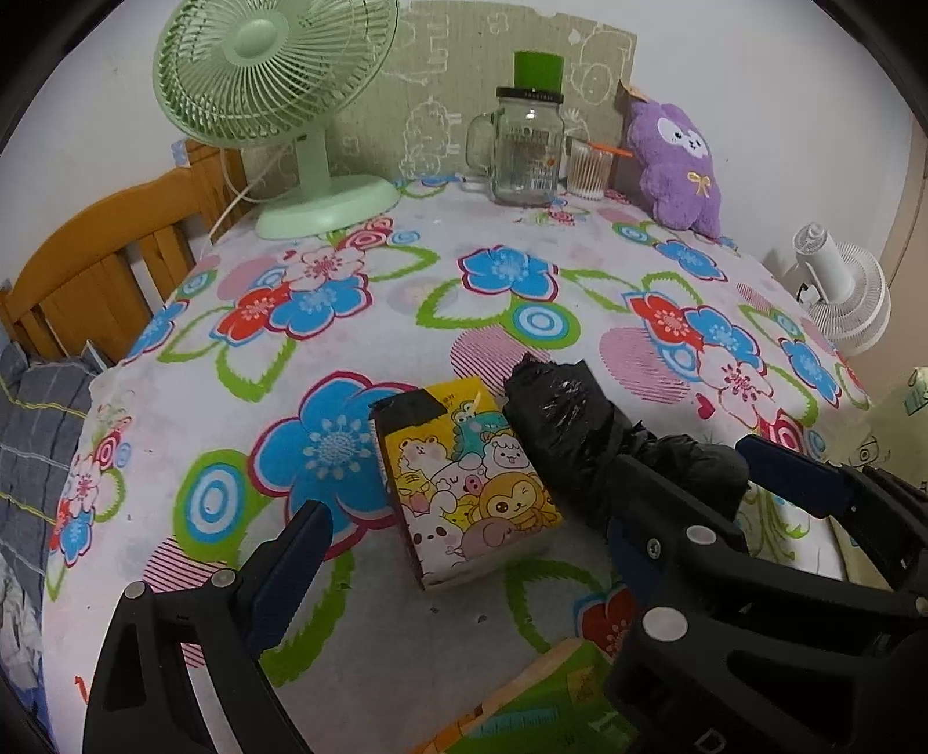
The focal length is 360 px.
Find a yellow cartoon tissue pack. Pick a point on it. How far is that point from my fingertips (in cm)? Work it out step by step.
Where the fingertips would meet: pixel (466, 498), depth ≈ 13.1 cm
Yellow cartoon tissue pack: pixel (465, 490), depth ≈ 11.4 cm
Forward = object depth − fingertip depth = 11.4 − 13.1 = -1.7 cm
Right of the fingertips ≈ 0.0 cm
Down from the fingertips ≈ -0.7 cm
Straight-line distance = √(forward² + right² + down²) = √((-1.7)² + 0.0² + (-0.7)²) = 1.8 cm
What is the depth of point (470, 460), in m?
0.121
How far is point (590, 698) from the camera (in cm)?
7.3
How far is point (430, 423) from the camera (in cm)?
13.1
